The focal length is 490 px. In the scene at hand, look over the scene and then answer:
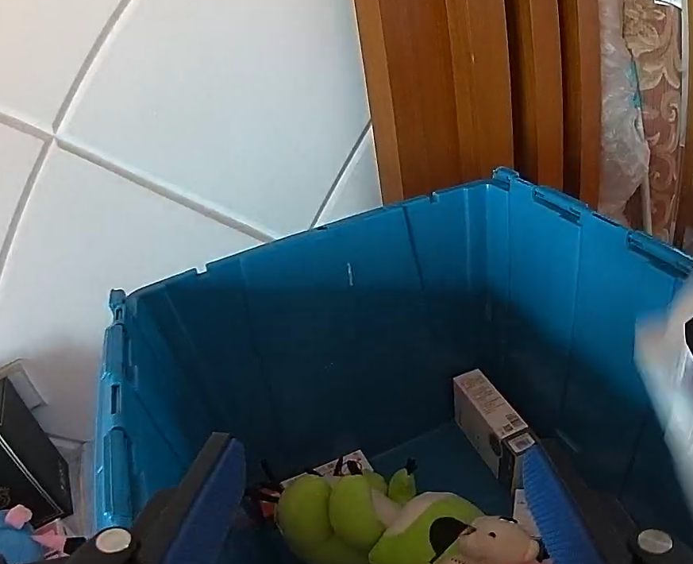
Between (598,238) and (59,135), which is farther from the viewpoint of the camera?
(59,135)

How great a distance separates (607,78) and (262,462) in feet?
2.96

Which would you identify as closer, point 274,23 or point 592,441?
point 592,441

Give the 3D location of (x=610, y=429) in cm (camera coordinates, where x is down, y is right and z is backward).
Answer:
(13.0, 23.7, -37.8)

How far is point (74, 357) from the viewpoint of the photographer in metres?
0.61

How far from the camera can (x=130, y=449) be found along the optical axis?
0.756 feet

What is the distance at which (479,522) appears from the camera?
308 millimetres

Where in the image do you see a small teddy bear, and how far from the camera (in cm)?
(488, 554), 28.5 cm

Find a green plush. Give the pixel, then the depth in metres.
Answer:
[348, 512], 0.365 metres

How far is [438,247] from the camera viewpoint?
485mm

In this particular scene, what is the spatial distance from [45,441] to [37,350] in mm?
128

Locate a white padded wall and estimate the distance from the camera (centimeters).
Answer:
(48, 41), 45.4 centimeters

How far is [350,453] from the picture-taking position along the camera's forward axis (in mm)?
536

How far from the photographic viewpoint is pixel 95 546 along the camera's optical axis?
73mm

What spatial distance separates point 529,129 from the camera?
0.74 metres

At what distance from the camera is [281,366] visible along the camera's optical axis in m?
0.47

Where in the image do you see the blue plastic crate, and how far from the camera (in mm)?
(381, 287), 475 mm

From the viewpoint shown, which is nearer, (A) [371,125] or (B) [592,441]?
(B) [592,441]

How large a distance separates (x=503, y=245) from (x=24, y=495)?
0.64 metres

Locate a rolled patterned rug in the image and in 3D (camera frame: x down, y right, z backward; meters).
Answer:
(634, 41), at (-0.521, 0.592, -0.805)

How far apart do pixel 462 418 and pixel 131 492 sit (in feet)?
1.40

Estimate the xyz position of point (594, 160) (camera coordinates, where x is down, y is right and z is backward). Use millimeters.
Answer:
(-244, 478, -845)
